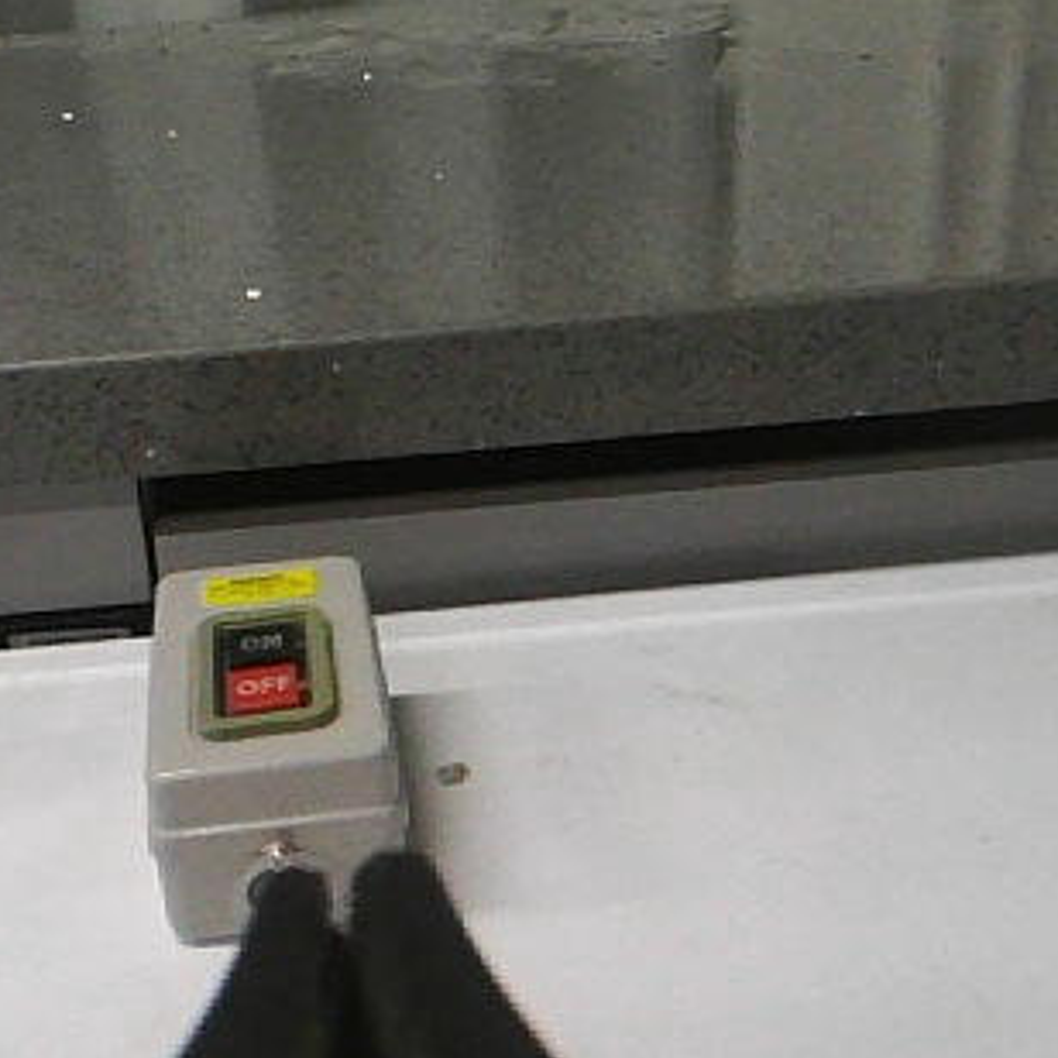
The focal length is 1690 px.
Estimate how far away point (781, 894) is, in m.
0.405
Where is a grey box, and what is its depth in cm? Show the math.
Pixel: (269, 736)
Edges: (149, 763), (395, 734)
Apparent size = √((395 − 149)² + (763 − 734)²) = 248 px
Physical size ≈ 5.7 cm
Depth = focal length × physical size / apparent size = 1690 × 5.7 / 248 = 38.8 cm
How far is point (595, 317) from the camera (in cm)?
50.0
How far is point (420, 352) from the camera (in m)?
0.500
